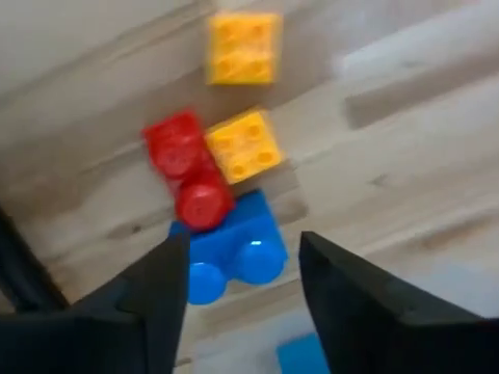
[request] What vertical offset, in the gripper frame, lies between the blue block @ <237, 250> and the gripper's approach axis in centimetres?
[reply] down by 3.3 cm
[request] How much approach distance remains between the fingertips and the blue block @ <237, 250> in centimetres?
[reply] around 5.6 cm
